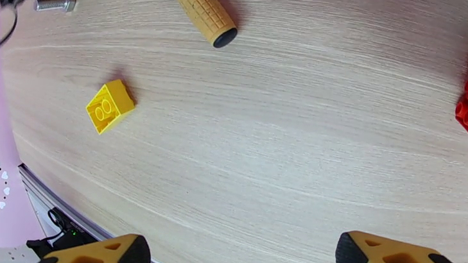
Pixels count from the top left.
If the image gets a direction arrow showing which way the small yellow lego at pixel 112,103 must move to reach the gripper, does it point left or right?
right
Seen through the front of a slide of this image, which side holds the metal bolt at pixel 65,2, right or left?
left
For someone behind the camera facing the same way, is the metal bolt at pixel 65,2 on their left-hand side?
yes
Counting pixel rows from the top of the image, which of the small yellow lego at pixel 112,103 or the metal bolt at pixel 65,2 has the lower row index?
the metal bolt
